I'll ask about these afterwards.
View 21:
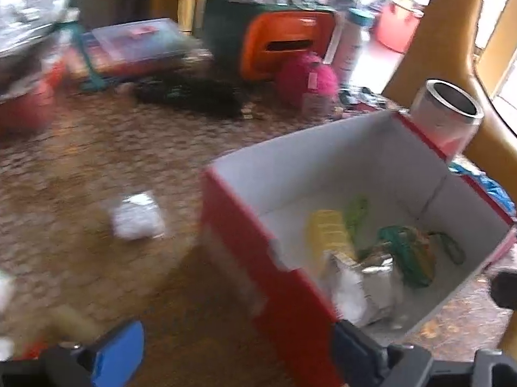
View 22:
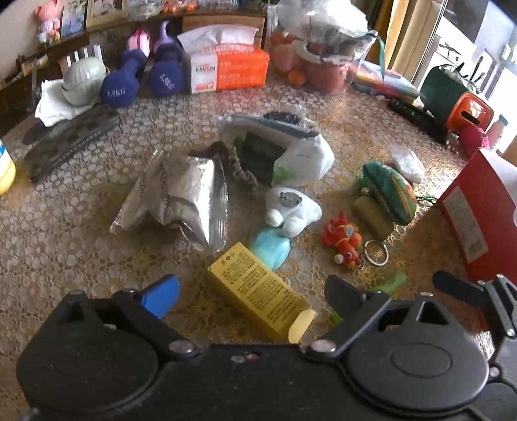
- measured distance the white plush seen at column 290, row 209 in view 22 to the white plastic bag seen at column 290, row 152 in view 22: 2 inches
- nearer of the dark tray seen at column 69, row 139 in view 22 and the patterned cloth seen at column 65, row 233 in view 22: the patterned cloth
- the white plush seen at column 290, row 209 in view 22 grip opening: 2 inches
